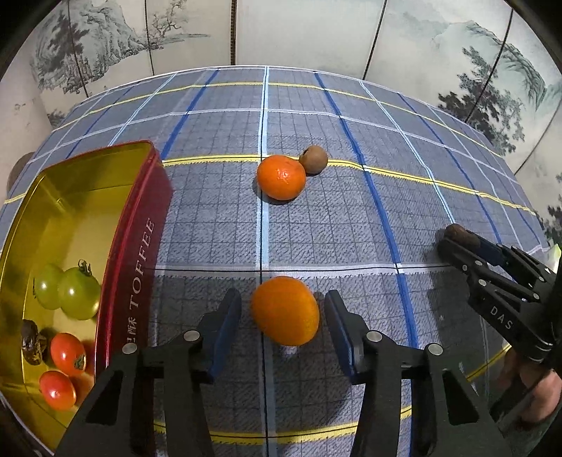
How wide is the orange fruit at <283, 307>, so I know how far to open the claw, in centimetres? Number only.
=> 3.2
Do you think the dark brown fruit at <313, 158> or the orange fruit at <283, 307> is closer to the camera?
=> orange fruit
